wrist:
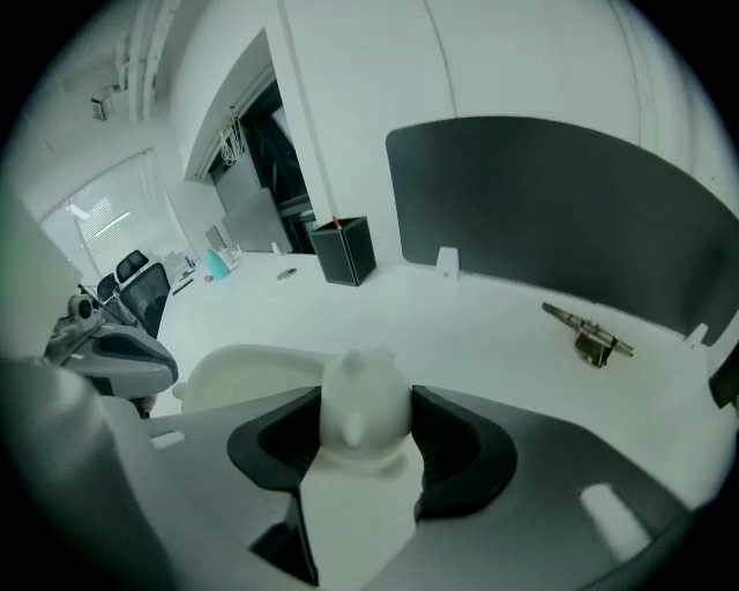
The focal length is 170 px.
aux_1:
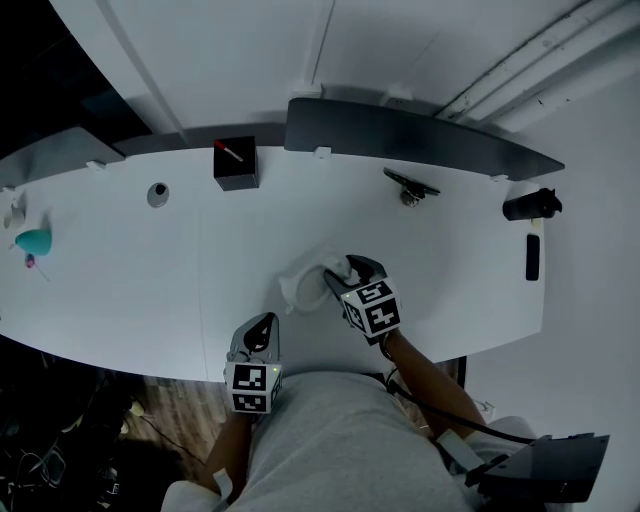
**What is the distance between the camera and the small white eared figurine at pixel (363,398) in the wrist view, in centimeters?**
The small white eared figurine at pixel (363,398) in the wrist view is at a depth of 8.9 centimetres.

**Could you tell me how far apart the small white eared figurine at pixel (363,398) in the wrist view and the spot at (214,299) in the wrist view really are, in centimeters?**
The Euclidean distance from the small white eared figurine at pixel (363,398) in the wrist view to the spot at (214,299) in the wrist view measures 66.6 centimetres.

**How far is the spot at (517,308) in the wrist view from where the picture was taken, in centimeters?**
The spot at (517,308) in the wrist view lies at roughly 21.2 centimetres from the camera.

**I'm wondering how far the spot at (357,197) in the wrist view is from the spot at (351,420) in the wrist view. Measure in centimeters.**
The actual distance between the spot at (351,420) in the wrist view and the spot at (357,197) in the wrist view is close to 61.8 centimetres.

